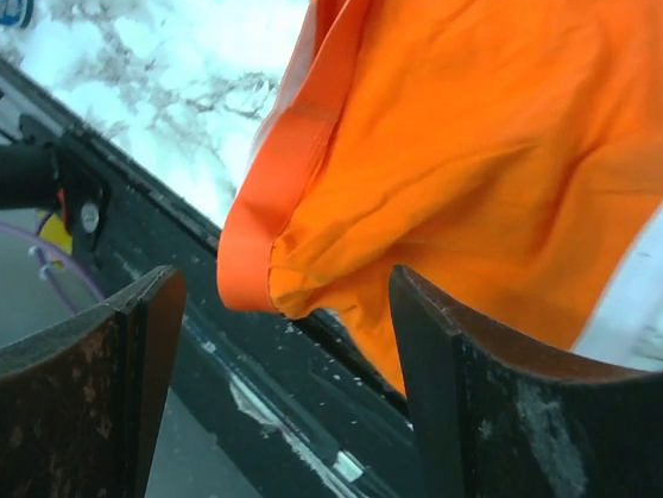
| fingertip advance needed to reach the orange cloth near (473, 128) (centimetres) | 6.0 |
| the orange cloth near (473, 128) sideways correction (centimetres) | right 7.2 |
